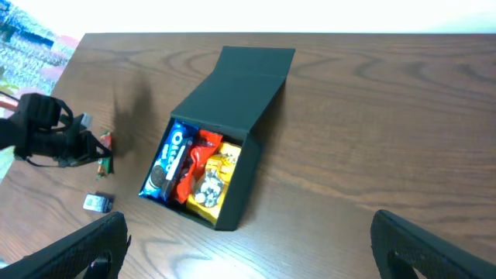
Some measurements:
Along the approach direction, how far is the small packet at (205, 200) past the fingertips? In m, please. Answer in JSON.
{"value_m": 0.316}

Side of the small packet at (205, 200) with respect to the end effector: left or right? Answer in JSON.
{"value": "left"}

